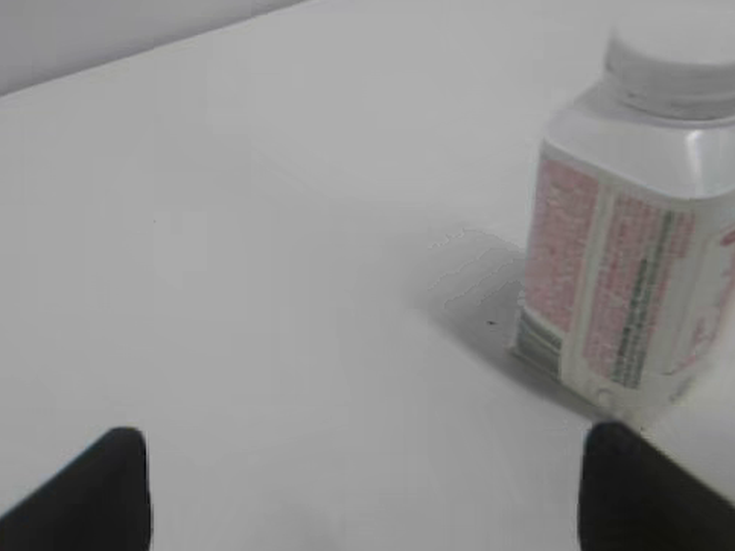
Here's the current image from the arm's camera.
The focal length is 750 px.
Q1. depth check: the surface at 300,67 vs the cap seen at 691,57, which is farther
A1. the surface at 300,67

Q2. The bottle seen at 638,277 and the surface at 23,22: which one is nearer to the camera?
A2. the bottle seen at 638,277

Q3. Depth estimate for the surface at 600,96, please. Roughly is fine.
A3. 20 cm

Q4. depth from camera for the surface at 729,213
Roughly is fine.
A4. 19 cm

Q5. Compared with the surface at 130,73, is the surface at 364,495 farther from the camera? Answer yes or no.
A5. no

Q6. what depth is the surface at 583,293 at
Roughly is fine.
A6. 22 cm

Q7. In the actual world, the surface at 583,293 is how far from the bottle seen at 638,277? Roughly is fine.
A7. 2 cm

